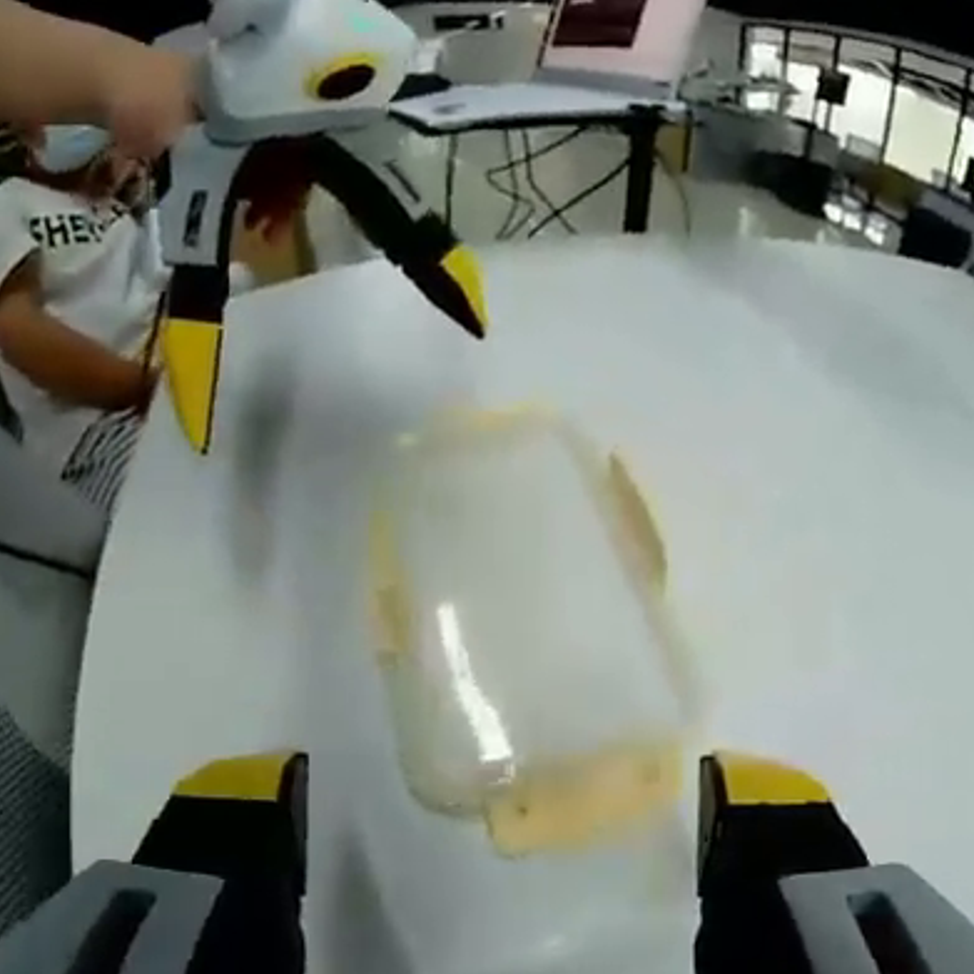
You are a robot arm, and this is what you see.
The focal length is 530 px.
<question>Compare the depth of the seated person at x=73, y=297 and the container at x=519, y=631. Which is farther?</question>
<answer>seated person</answer>
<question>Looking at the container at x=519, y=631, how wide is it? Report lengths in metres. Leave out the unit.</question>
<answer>0.114</answer>
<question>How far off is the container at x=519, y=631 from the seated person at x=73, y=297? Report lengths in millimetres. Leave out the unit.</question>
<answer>726</answer>
